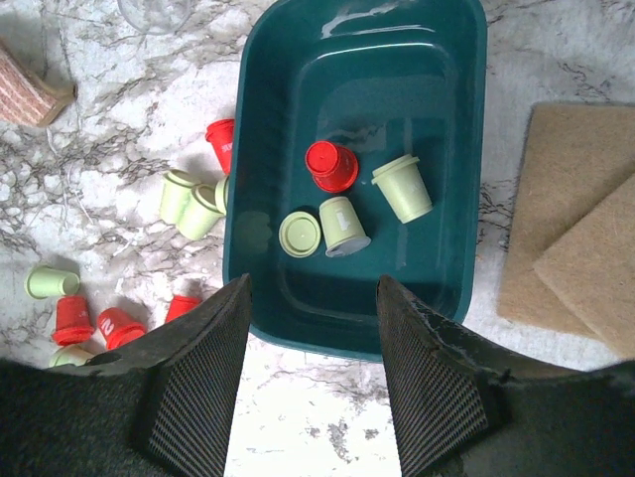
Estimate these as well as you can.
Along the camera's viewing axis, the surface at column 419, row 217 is 29.0 centimeters out.
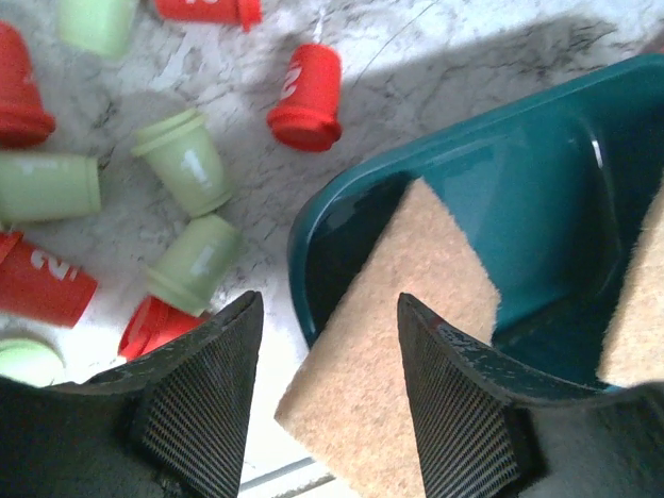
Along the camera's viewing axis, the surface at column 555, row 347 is 26.0 centimeters out.
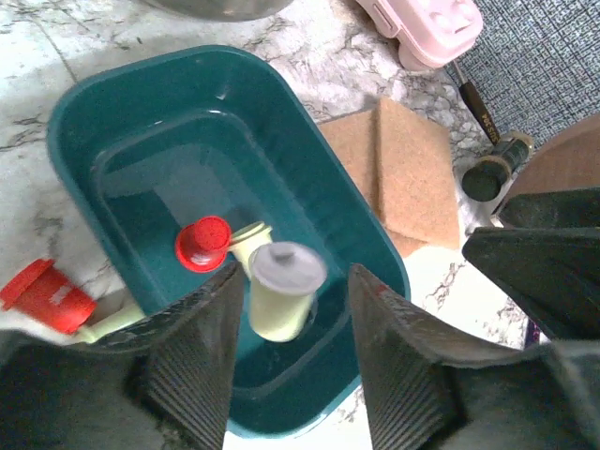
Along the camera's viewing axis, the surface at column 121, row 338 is 7.2 centimeters out.
